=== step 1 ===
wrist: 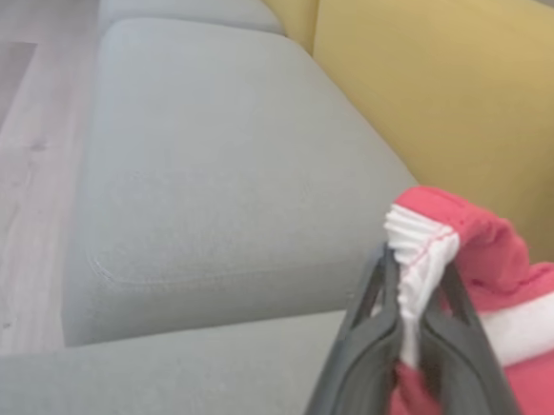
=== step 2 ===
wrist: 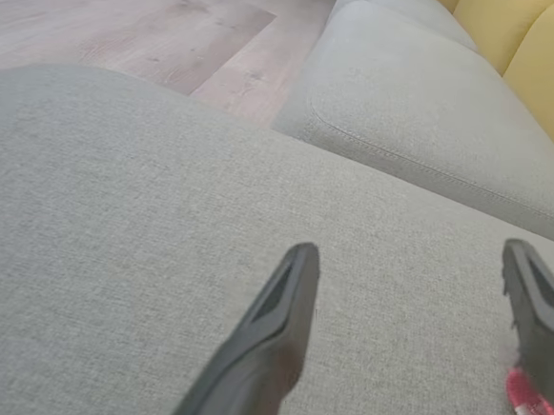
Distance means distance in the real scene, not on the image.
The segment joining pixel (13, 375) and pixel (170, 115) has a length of 0.271 meters.
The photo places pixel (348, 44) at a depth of 0.935 meters.
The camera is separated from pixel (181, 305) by 0.256 meters.
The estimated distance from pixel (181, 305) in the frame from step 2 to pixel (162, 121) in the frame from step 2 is 0.209 meters.
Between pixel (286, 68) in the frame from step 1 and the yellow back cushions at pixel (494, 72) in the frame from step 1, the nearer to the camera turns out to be the yellow back cushions at pixel (494, 72) in the frame from step 1.
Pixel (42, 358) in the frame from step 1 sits 0.478 meters from the camera.
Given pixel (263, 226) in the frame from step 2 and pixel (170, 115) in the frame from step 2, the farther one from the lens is pixel (170, 115) in the frame from step 2.
